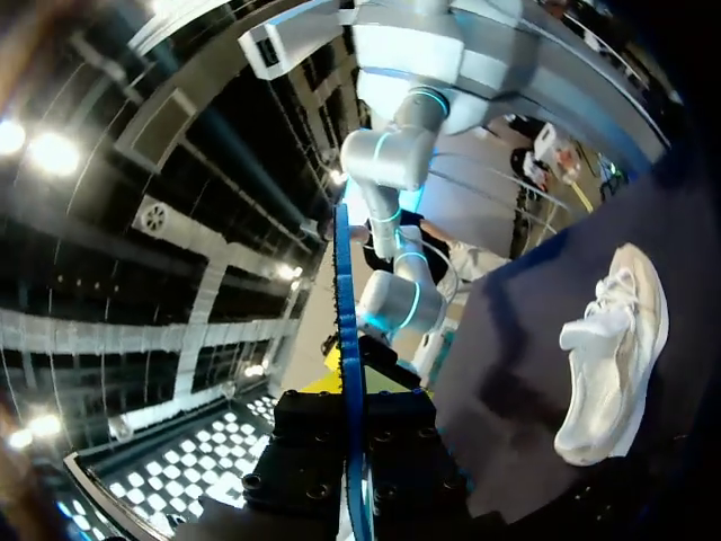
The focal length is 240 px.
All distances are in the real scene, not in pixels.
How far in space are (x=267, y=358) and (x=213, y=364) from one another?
195.6 centimetres

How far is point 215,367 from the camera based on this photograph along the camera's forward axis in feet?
14.677

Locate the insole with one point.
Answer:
(344,338)

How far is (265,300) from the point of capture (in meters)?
5.427

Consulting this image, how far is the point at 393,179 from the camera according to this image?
0.452 meters

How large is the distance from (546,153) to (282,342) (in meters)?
6.849

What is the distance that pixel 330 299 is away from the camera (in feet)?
8.085

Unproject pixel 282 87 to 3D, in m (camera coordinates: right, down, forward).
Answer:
(-1.420, -3.509, 3.235)

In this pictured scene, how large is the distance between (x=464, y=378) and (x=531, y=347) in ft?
1.142

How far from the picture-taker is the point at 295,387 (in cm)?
251.6

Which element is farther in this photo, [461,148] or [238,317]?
[238,317]

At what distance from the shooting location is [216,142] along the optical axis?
2867mm

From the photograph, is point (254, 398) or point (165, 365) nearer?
point (165, 365)

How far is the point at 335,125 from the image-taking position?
4.886m

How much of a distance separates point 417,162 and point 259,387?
727.7 centimetres

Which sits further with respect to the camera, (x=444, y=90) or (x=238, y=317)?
(x=238, y=317)

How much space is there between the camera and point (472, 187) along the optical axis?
2.241 metres

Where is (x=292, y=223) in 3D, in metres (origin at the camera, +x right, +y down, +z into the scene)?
(-1.533, -1.209, 5.289)
